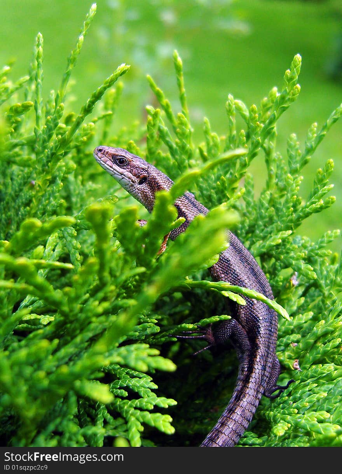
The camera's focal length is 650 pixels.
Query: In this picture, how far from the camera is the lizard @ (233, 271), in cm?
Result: 12.2
